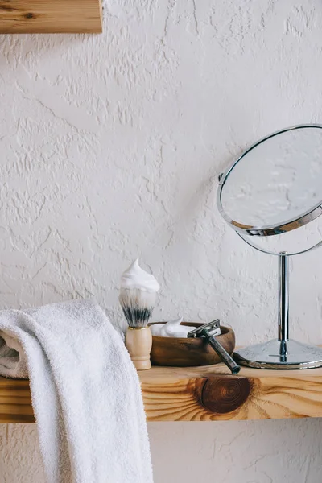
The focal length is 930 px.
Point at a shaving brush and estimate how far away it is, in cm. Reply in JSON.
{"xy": [138, 312], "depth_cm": 105.0}
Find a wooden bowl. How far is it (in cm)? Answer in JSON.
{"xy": [189, 348], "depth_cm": 106.8}
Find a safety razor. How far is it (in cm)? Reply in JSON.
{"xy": [214, 343], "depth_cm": 105.6}
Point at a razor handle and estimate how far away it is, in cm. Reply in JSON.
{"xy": [221, 352], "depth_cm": 104.4}
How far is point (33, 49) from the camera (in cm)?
117.7
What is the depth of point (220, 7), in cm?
119.3
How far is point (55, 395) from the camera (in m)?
0.976
